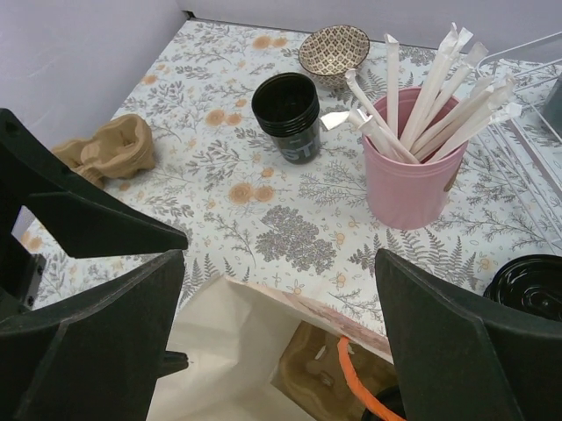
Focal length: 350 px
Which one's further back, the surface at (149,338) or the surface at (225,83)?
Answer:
The surface at (225,83)
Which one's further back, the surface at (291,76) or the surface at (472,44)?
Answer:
The surface at (472,44)
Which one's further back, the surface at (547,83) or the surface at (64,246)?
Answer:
The surface at (547,83)
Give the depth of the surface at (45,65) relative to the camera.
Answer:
0.625 m
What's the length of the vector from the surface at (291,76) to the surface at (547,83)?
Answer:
0.383 m
